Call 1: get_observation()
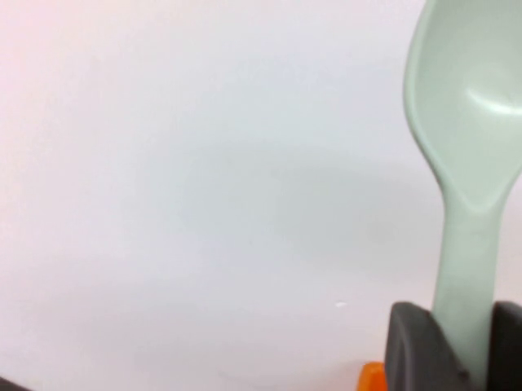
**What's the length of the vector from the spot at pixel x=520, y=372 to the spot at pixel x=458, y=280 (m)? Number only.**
0.022

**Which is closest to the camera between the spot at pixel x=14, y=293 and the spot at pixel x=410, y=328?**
spot at pixel x=410, y=328

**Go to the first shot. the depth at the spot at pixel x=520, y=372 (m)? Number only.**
0.103

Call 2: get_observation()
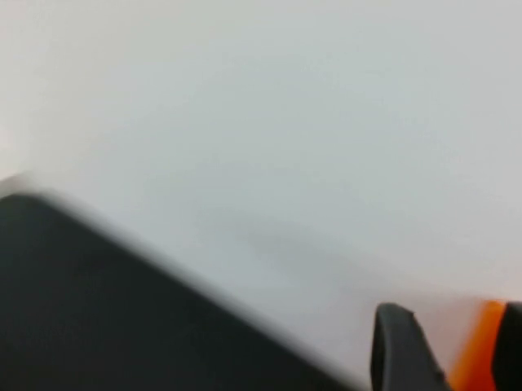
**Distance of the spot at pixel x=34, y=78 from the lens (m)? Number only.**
0.455

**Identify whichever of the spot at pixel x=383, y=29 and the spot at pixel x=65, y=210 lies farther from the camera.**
spot at pixel x=65, y=210

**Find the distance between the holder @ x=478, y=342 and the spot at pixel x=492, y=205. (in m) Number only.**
0.102

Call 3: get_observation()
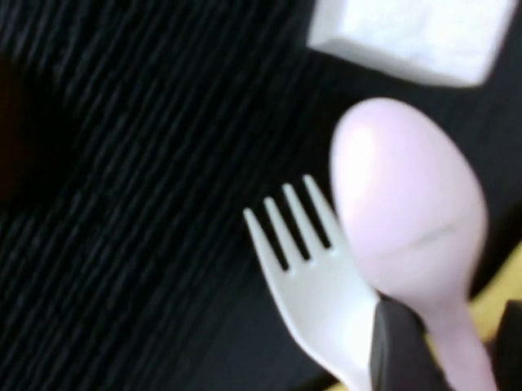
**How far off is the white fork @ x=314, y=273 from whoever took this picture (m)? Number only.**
0.134

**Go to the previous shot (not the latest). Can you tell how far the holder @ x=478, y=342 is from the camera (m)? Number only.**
0.356

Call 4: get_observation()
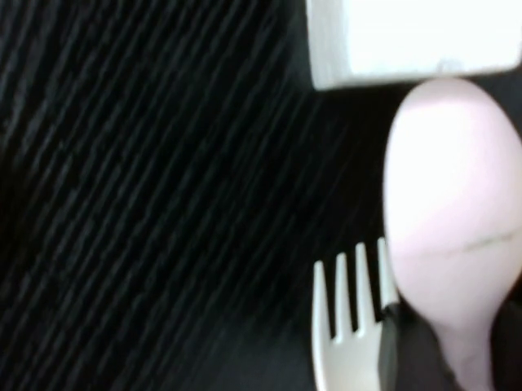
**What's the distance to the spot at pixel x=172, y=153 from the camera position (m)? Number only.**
0.113

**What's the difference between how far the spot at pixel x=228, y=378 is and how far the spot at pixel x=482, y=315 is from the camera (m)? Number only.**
0.021

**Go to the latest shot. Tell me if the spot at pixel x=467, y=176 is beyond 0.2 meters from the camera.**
no

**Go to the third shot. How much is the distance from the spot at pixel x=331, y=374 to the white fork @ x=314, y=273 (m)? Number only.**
0.036

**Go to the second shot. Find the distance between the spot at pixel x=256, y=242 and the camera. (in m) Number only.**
0.408

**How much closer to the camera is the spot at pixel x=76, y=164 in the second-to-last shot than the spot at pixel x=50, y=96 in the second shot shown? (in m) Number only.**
0.328

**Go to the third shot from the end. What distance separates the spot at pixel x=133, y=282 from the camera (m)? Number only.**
0.413

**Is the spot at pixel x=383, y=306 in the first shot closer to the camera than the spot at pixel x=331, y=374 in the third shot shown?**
no

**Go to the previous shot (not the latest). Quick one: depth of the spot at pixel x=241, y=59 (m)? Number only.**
0.123

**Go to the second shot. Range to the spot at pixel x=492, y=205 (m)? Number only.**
0.324

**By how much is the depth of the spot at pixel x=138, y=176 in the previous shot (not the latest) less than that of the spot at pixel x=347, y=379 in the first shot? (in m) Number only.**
0.211

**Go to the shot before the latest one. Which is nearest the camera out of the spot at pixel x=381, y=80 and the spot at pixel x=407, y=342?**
spot at pixel x=407, y=342

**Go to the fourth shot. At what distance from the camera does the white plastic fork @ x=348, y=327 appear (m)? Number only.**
0.117

